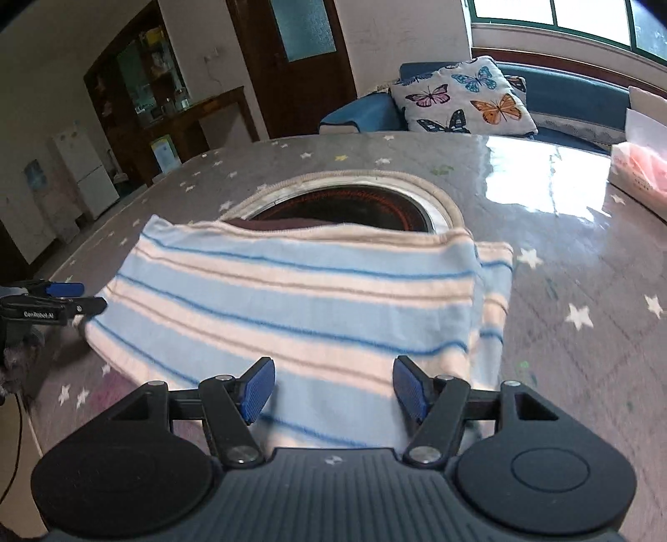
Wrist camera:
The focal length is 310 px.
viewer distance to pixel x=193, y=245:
31.2 centimeters
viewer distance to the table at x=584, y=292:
17.8 centimeters
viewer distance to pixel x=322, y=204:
36.1 centimeters
